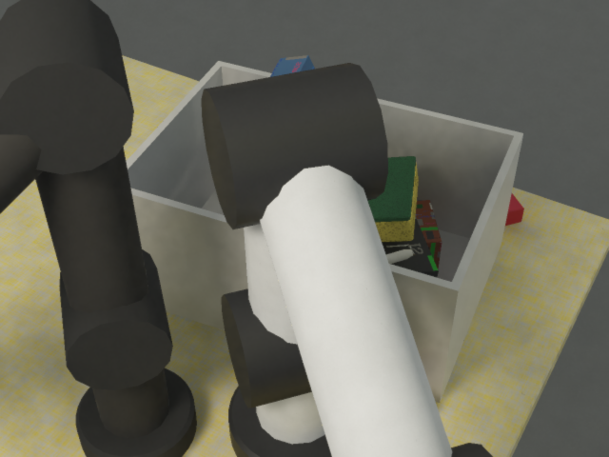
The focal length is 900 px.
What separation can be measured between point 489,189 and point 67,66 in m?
0.612

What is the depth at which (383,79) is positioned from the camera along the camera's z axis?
9.229ft

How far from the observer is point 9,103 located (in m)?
0.575

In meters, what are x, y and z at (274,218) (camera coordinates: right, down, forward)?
(-0.021, -0.007, 0.631)

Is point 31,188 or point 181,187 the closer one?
point 181,187

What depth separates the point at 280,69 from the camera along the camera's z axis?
991 mm

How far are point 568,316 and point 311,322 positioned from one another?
50.9cm

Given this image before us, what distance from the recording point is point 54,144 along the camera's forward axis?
1.982 feet

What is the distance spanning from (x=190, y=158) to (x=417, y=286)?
14.76 inches

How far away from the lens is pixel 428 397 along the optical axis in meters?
0.609

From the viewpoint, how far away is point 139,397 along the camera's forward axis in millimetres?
827

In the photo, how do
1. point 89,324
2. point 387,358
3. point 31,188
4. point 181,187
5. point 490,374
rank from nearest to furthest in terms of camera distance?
point 387,358
point 89,324
point 490,374
point 181,187
point 31,188

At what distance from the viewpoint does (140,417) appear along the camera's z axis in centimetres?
84.7

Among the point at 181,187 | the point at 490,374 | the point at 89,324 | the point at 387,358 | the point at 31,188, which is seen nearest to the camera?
the point at 387,358

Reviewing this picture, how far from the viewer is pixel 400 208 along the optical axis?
93.7cm

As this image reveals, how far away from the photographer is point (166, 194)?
105.2 centimetres

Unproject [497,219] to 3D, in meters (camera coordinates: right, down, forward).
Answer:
(0.210, -0.010, 0.980)

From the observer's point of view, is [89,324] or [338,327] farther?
[89,324]

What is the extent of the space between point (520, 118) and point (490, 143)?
5.638 feet

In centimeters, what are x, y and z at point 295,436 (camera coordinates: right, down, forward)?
(-0.9, 19.7, 85.2)

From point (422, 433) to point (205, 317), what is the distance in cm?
46.1

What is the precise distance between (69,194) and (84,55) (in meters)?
0.118
